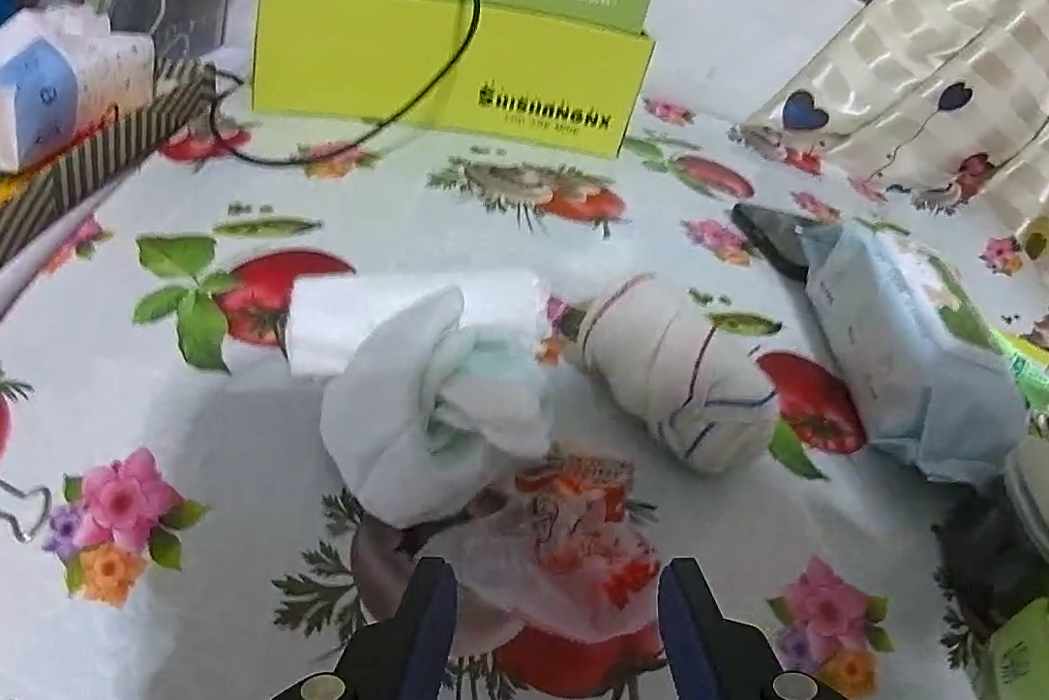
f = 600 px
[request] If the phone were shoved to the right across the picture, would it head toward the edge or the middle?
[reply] The edge
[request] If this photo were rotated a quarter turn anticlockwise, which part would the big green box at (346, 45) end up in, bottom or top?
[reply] Bottom
